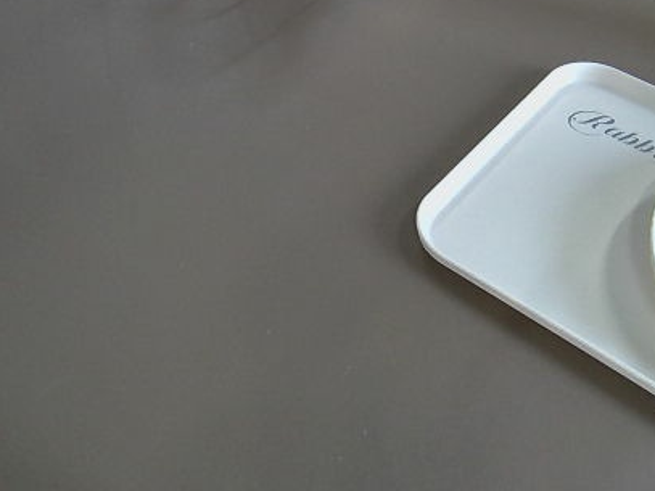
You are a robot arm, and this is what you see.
[request] Tell me the distance from the camera to the point at (267, 169).
[reply] 49.1 centimetres.
[request] Tell me the distance from the camera to the point at (39, 150).
[reply] 50.4 centimetres.
[request] Tell me the distance from the camera to the point at (417, 276).
[reply] 43.7 centimetres.
[request] Tell me the distance from the camera to the point at (18, 45).
[reply] 57.6 centimetres.
[request] Tell me the distance from the camera to the point at (264, 23).
[reply] 59.2 centimetres.
[request] Tell me the distance from the camera to the point at (317, 160).
[reply] 49.6 centimetres.
[request] Estimate, in the real 3D scene, the distance from the point at (267, 169) to the point at (18, 45).
[reply] 24.3 centimetres.
